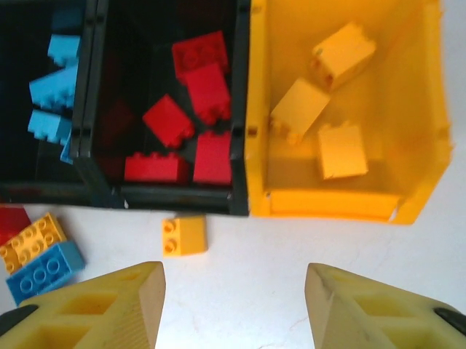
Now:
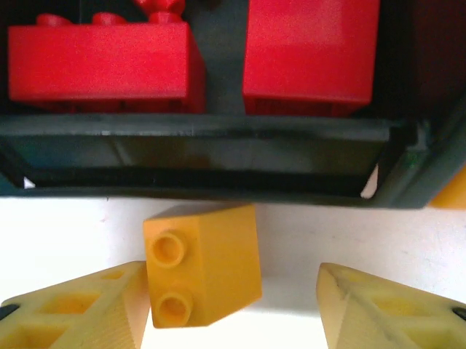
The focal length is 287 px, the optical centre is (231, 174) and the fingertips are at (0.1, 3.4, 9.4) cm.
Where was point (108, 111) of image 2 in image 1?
[153, 183]
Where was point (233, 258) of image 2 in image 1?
[192, 234]
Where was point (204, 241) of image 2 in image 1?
[181, 226]
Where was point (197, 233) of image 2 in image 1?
[178, 224]
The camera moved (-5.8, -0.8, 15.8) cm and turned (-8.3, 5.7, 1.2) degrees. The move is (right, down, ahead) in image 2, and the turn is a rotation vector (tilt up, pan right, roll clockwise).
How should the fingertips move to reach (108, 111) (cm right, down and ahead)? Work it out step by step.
Same point in image 1: (153, 183)
Lens distortion: small
Corrected for the turn = (153, 183) rotated by (8.3, -5.7, -1.2) degrees = (121, 143)
Parallax in y = 143 − 111 = 32 px
Pixels from centre = 143 − 174 = -31 px
Depth = (focal length × move down − pixels from centre × move ahead) / parallax = (287 × (-0.8) − (-31) × 15.8) / 32 = (-229.6 − (-489.8)) / 32 = 260.2 / 32 = 8.1 cm
Right of the camera = (x − centre x) × depth / focal length = (108 − 231) × 8.1 / 287 = -3.5 cm
Down from the camera = (y − centre y) × depth / focal length = (111 − 174) × 8.1 / 287 = -1.8 cm
From the fingertips = (right, down, depth) − fingertips = (-3.5, -1.8, 8.1) − (0.1, 3.4, 9.4) = (-3.6, -5.2, -1.3) cm
If I closed now, would that point be between the fingertips? no
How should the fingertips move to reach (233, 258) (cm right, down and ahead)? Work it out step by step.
Same point in image 1: (192, 234)
Lens distortion: small
Corrected for the turn = (192, 234) rotated by (8.3, -5.7, -1.2) degrees = (164, 193)
Parallax in x = 164 − 233 = -69 px
Pixels from centre = 164 − 231 = -67 px
Depth = (focal length × move right − pixels from centre × move ahead) / parallax = (287 × (-5.8) − (-67) × 15.8) / (-69) = (-1664.6 − (-1058.6)) / (-69) = -606 / (-69) = 8.8 cm
Right of the camera = (x − centre x) × depth / focal length = (233 − 231) × 8.8 / 287 = 0.1 cm
Down from the camera = (y − centre y) × depth / focal length = (258 − 174) × 8.8 / 287 = 2.6 cm
From the fingertips = (right, down, depth) − fingertips = (0.1, 2.6, 8.8) − (0.1, 3.4, 9.4) = (0.0, -0.8, -0.6) cm
If I closed now, would that point be between the fingertips? maybe
